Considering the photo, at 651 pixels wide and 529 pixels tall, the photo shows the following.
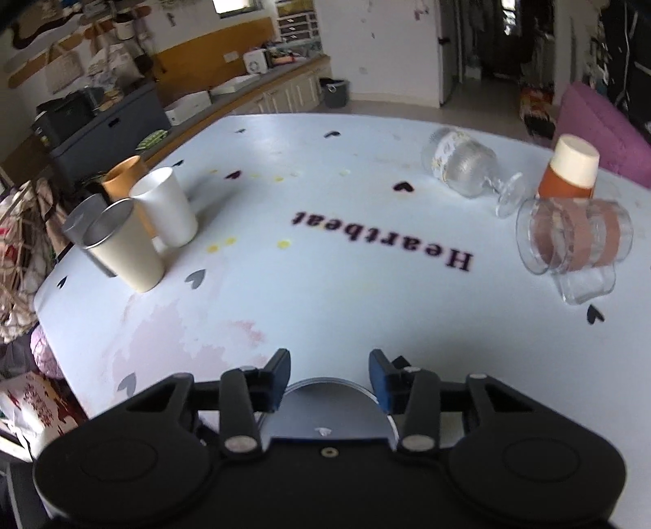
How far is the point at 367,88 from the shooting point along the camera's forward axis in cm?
250.5

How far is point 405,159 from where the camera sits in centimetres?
42.6

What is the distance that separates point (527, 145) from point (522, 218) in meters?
0.268

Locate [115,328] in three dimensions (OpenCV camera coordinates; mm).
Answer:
(-276, 59, 311)

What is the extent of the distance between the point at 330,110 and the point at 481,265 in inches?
108.44

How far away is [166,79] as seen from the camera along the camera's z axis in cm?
165.4

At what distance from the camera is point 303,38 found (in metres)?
2.161

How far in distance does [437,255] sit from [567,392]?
0.189 meters

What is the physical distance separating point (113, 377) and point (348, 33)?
3.041 m

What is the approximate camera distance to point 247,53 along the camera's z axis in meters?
2.039

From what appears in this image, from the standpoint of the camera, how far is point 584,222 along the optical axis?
204 millimetres

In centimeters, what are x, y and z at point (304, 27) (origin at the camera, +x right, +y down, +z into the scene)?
(-25.3, -237.0, 206.5)

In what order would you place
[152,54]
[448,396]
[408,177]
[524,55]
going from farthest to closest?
1. [524,55]
2. [152,54]
3. [408,177]
4. [448,396]

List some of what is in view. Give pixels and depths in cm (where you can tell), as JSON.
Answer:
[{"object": "glass goblet", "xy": [468, 167]}, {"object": "clear mug", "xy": [574, 236]}, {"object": "orange bottle", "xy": [570, 171], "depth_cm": 24.1}]

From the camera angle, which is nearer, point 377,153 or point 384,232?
point 384,232

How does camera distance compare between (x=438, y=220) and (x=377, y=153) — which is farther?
(x=377, y=153)

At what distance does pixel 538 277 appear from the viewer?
10.26 inches

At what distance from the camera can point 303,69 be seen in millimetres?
2148
